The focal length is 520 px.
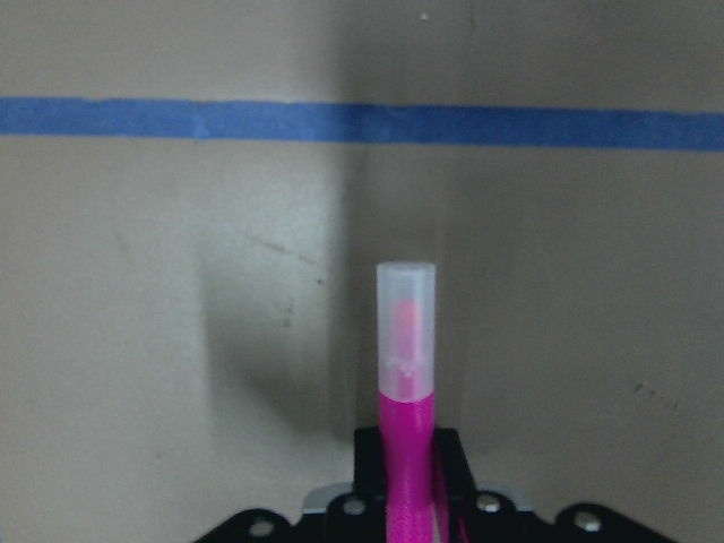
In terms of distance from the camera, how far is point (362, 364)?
15.3 cm

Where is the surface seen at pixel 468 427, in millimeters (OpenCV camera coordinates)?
(31, 46, 157)

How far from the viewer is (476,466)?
0.160 m

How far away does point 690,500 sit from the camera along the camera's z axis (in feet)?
0.532

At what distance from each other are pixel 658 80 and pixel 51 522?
0.719 ft

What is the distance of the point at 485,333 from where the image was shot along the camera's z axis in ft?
0.494

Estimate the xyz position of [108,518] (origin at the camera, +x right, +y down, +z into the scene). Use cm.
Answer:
(-8.1, 7.7, 16.4)

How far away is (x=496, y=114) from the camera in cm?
13.8

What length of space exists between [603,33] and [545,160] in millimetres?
34

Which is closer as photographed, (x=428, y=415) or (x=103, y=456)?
(x=428, y=415)

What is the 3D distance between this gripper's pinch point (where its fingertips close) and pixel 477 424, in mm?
25

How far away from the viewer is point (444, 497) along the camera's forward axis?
12.0 centimetres

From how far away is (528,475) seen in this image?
0.526 feet

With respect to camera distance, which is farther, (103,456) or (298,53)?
(103,456)

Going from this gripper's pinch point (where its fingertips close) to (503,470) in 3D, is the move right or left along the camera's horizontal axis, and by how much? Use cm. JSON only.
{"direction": "right", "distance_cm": 3.0}

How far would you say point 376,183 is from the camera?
14.2 centimetres

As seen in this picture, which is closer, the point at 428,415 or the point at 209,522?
the point at 428,415

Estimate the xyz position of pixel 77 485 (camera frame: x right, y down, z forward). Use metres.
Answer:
(-0.089, 0.066, 0.162)

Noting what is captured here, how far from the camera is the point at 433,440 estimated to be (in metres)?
0.142

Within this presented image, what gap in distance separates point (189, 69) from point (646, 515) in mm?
187

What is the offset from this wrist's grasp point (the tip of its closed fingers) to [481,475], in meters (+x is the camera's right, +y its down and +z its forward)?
(0.023, 0.004, 0.000)

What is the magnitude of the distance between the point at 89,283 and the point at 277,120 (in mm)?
70

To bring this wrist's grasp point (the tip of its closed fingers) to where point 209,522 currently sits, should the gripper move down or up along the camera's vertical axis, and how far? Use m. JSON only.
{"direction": "down", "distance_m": 0.020}

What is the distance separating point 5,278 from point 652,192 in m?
0.181

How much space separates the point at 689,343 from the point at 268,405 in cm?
12.4
